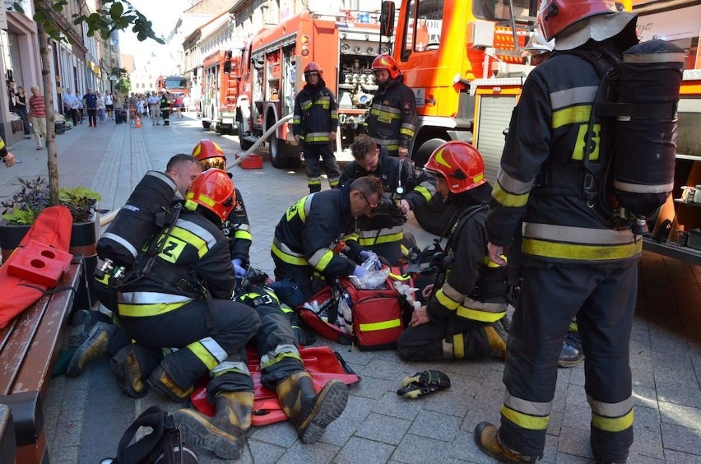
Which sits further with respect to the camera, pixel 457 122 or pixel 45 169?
pixel 45 169

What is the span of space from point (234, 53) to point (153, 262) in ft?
50.9

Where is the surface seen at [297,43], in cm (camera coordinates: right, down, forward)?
(-98, -349, 997)

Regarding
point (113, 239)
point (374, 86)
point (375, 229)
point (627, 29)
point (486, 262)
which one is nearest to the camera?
point (627, 29)

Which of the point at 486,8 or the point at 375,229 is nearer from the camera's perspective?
the point at 375,229

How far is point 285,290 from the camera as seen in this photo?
3812mm

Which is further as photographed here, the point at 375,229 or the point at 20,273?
the point at 375,229

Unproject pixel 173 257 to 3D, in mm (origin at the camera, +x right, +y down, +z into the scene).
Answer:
(-897, 127, 2729)

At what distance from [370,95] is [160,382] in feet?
27.7

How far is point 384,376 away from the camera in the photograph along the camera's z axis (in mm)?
3283

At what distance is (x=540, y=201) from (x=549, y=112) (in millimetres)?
375

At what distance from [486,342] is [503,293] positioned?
330 millimetres

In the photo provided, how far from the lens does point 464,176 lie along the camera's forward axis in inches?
129

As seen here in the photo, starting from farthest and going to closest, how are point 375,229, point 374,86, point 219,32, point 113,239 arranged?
point 219,32, point 374,86, point 375,229, point 113,239

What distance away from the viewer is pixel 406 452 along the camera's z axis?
2574mm

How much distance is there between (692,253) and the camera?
3.47 m

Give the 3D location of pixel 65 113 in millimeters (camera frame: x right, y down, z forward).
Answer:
(-13334, -5522, 25234)

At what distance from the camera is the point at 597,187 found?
2174 millimetres

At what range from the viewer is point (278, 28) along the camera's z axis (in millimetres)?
11391

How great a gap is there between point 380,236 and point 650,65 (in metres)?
2.97

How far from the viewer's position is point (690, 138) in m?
3.37

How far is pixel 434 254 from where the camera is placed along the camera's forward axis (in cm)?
420

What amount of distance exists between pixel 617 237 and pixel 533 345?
1.85 feet
